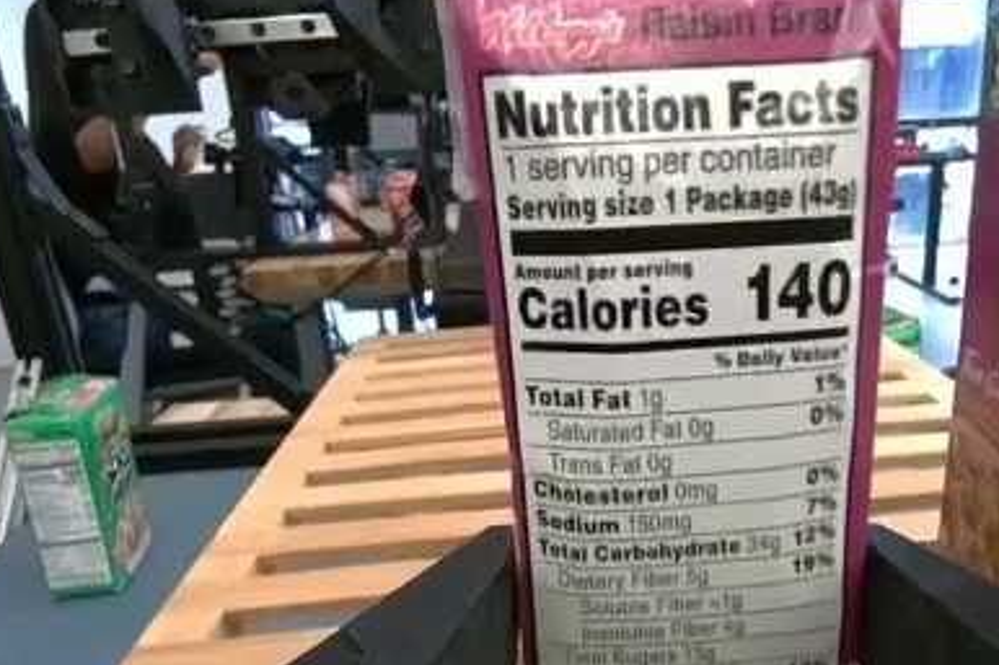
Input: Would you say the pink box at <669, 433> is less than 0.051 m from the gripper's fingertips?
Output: yes
